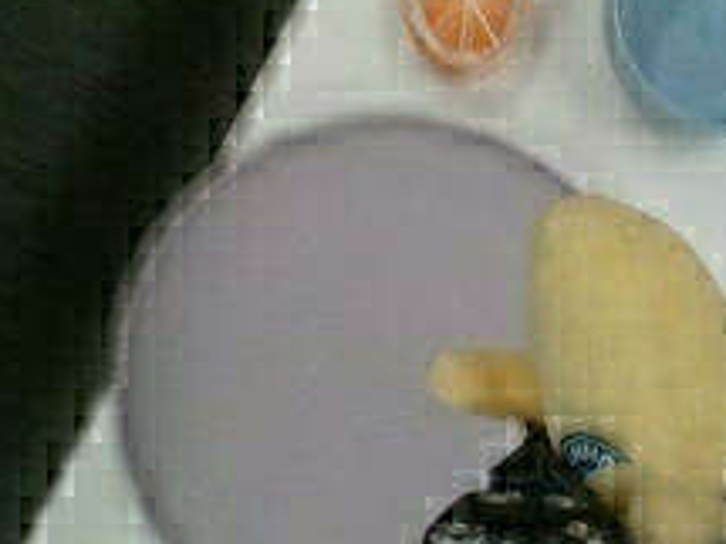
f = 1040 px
1. What depth would a depth sensor at the camera report for pixel (109, 535)?
Close to 48.8cm.
2. i need the depth for pixel (271, 342)
I'd estimate 47.8cm.
3. pixel (35, 140) vs pixel (322, 346), which is further away
Pixel (35, 140), it's more distant.
4. Guess how far pixel (248, 167) is from the lens.
The depth is 47.7cm.
